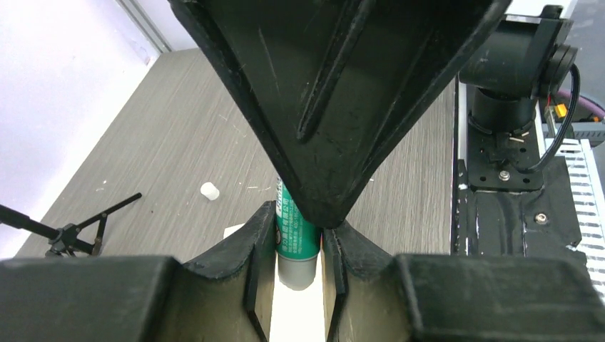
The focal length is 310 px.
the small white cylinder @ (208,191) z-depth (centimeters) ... 45.2
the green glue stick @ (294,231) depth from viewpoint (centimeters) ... 11.4
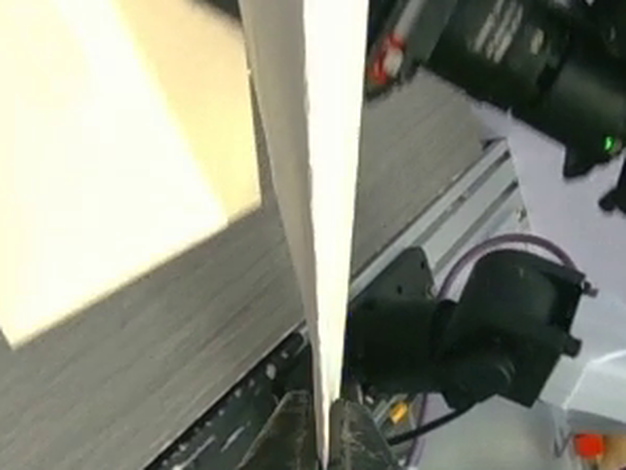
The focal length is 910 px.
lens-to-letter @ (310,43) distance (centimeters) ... 10.0
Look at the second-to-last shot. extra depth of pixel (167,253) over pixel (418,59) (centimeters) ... 36.3
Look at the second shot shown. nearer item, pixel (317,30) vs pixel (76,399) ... pixel (317,30)
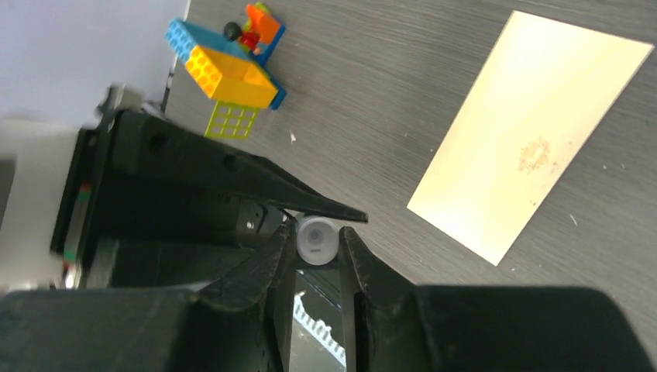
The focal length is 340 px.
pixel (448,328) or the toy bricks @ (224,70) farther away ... toy bricks @ (224,70)
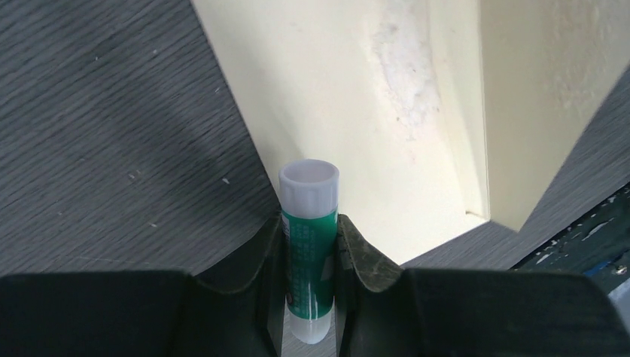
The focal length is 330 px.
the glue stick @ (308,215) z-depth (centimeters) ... 10.2
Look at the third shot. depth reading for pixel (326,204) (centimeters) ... 16.8
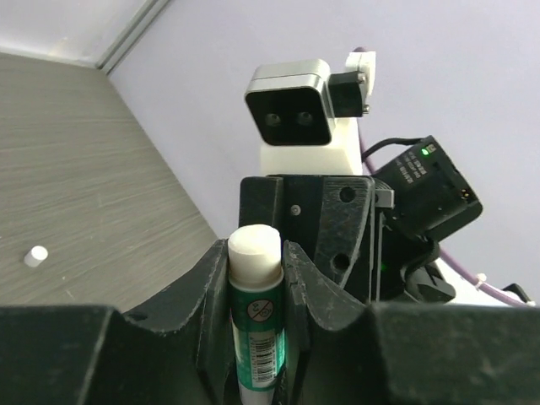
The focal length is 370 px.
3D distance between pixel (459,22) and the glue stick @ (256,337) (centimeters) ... 70.5
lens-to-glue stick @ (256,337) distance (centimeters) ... 12.5
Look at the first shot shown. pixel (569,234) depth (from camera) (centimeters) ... 28.8
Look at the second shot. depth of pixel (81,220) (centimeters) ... 37.9
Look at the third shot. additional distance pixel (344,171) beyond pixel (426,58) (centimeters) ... 7.0
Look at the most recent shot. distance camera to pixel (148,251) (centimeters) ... 63.0
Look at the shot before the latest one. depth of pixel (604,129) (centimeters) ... 19.9
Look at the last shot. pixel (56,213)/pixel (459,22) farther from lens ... pixel (459,22)
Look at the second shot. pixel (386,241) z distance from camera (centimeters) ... 67.1
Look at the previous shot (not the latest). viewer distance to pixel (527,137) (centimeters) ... 17.9
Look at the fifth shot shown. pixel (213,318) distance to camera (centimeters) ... 9.3
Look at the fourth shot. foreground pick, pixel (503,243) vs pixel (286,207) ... pixel (286,207)
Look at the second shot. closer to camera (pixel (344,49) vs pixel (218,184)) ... pixel (344,49)
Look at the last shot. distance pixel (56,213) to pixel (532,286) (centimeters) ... 82.0
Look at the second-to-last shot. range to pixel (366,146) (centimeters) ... 14.9
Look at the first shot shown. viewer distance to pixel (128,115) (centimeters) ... 69.0
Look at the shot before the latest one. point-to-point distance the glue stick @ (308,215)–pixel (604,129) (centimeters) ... 20.8
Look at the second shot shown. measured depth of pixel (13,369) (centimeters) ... 40.3
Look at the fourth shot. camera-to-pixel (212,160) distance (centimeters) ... 13.0
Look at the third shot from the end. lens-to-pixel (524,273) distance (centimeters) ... 32.2
